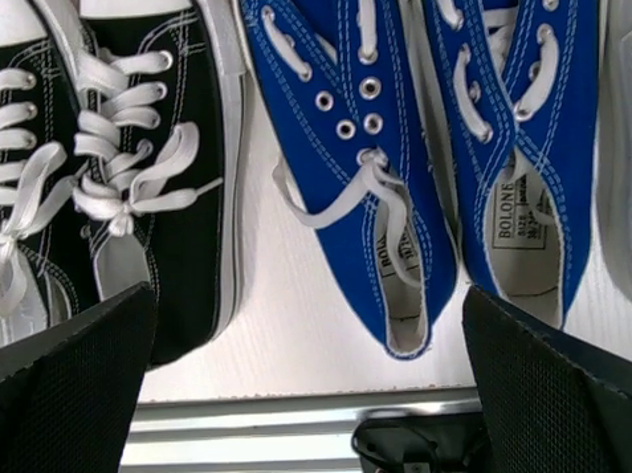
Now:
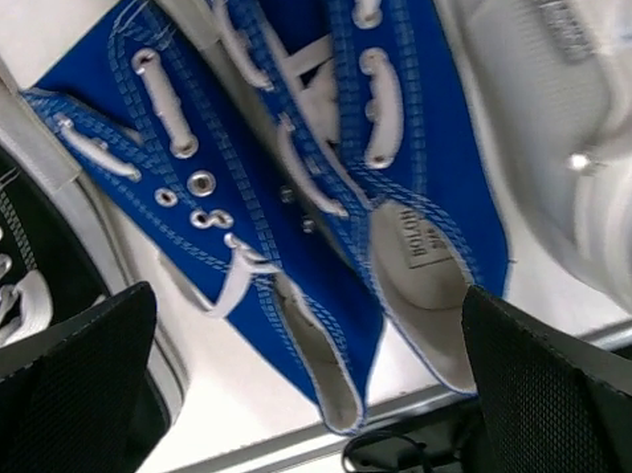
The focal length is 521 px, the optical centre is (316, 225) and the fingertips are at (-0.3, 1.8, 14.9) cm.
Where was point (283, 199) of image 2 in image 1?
[421, 133]
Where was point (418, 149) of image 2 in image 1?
[553, 118]
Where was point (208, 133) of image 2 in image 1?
[389, 53]
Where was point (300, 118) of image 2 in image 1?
[480, 50]
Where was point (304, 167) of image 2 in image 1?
[467, 91]
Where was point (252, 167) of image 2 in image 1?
[410, 94]
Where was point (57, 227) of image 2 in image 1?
[212, 105]
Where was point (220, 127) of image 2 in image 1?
[397, 53]
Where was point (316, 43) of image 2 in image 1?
[502, 10]
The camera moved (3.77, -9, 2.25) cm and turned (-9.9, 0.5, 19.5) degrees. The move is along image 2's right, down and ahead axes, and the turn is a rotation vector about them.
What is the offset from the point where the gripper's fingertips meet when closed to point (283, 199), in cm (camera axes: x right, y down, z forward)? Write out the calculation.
Same point in image 1: (421, 133)
Lens distortion: small
With the camera's turn undone = (421, 133) rotated by (9.9, -0.5, -19.5) degrees = (367, 7)
Shift in y = 7 - 199 = -192 px
Pixels from centre = 7 - 225 = -218 px
Depth = (focal length * move down - pixels from centre * move ahead) / shift = (521 * (-9) - (-218) * 2.25) / (-192) = (-4689 - (-490.5)) / (-192) = -4198.5 / (-192) = 21.9 cm
Right of the camera = (x - centre x) * depth / focal length = (283 - 316) * 21.9 / 521 = -1.4 cm
Down from the camera = (y - centre y) * depth / focal length = (199 - 225) * 21.9 / 521 = -1.1 cm
Offset = (right, down, depth) - fingertips = (-1.4, -1.1, 21.9) - (-0.3, 1.8, 14.9) = (-1.1, -2.9, 7.0) cm
Is that point where the fingertips would close? no
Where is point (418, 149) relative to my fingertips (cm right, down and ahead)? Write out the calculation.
Same point in image 1: (553, 118)
Lens distortion: small
With the camera's turn undone = (553, 118) rotated by (9.9, -0.5, -19.5) degrees = (495, -57)
Shift in y = -57 - 149 = -206 px
Pixels from centre = -57 - 225 = -282 px
Depth = (focal length * move down - pixels from centre * move ahead) / shift = (521 * (-9) - (-282) * 2.25) / (-206) = (-4689 - (-634.5)) / (-206) = -4054.5 / (-206) = 19.7 cm
Right of the camera = (x - centre x) * depth / focal length = (418 - 316) * 19.7 / 521 = 3.9 cm
Down from the camera = (y - centre y) * depth / focal length = (149 - 225) * 19.7 / 521 = -2.9 cm
Offset = (right, down, depth) - fingertips = (3.9, -2.9, 19.7) - (-0.3, 1.8, 14.9) = (4.2, -4.7, 4.8) cm
Is that point where the fingertips would close? no
